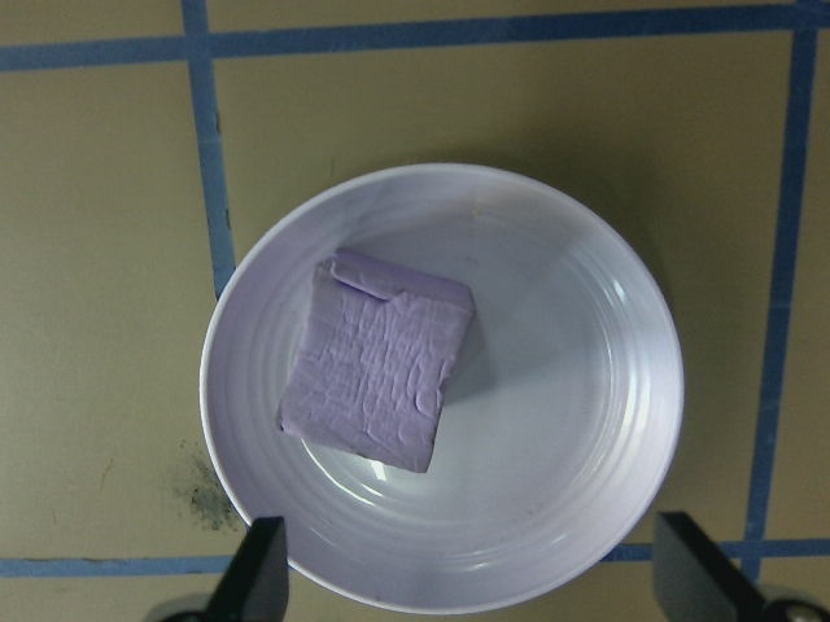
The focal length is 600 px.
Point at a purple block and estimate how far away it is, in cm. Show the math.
Location: (387, 324)
Edge pixels: (347, 450), (402, 267)
Span in the image = √((402 - 347)² + (450 - 267)²) = 191 px
Real span ≈ 7.7 cm
Depth = focal length × real span / span in the image = 600 × 7.7 / 191 = 24.2 cm
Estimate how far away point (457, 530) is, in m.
0.286
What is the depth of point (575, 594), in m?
0.298
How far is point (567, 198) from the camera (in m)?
0.231
